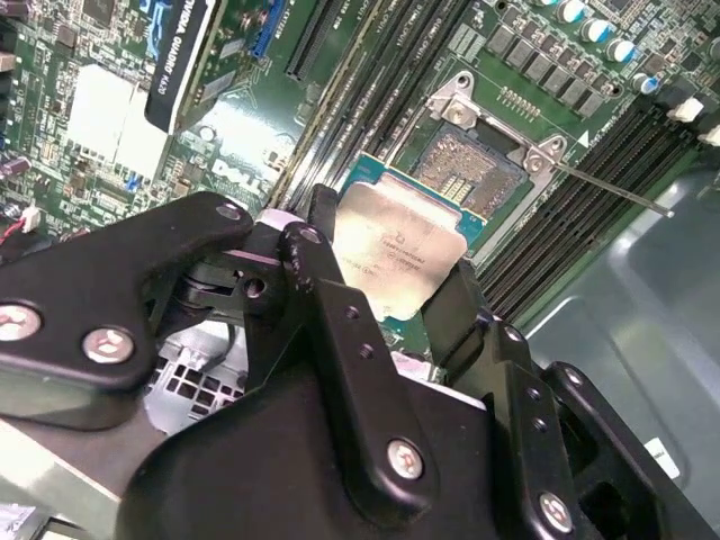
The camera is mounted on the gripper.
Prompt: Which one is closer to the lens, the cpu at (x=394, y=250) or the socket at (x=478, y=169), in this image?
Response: cpu

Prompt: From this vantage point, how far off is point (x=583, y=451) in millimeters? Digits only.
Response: 100

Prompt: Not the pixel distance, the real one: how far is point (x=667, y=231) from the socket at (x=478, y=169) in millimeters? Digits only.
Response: 99

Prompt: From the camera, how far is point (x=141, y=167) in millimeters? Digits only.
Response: 225

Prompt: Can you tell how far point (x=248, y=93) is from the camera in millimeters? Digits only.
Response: 210

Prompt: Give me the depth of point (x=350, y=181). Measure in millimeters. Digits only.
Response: 132

